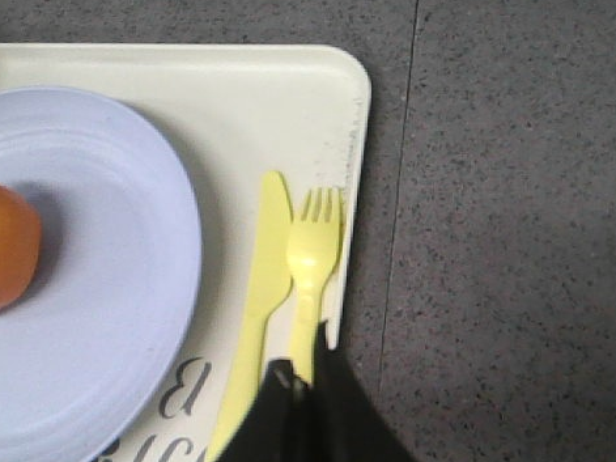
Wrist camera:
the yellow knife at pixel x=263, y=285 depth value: 32 cm.
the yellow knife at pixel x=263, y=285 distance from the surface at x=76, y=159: 14 cm.
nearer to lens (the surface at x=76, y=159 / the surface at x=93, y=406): The surface at x=93, y=406.
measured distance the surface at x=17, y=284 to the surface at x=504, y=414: 24 cm.
